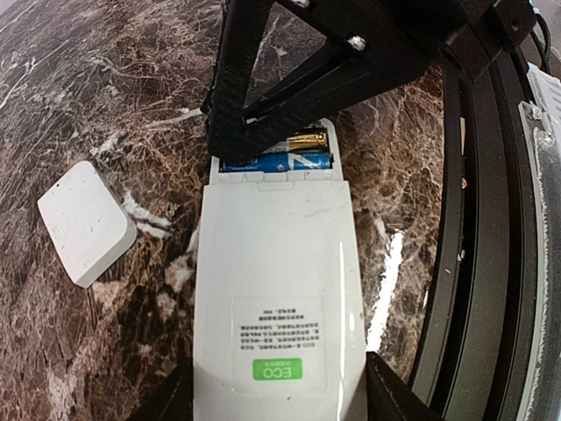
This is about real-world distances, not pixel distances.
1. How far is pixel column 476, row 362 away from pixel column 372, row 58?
It's about 11.8 centimeters.
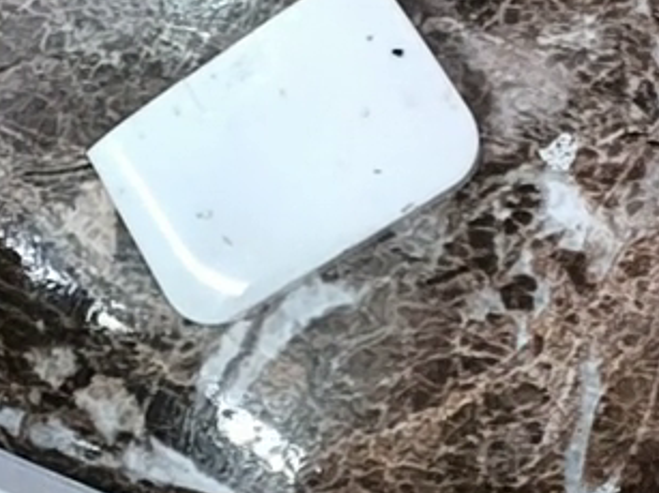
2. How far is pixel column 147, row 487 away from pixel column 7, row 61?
It's about 8.4 centimeters.
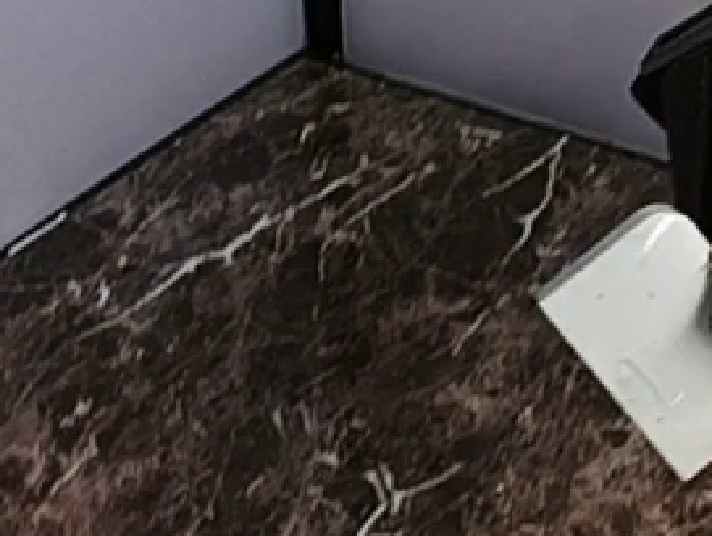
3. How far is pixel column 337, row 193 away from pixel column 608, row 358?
It's about 56.2 centimeters.
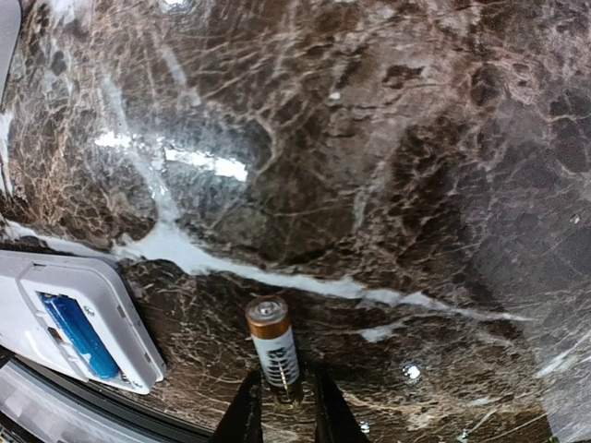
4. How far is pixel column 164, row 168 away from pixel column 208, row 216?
It's about 1.4 centimeters.
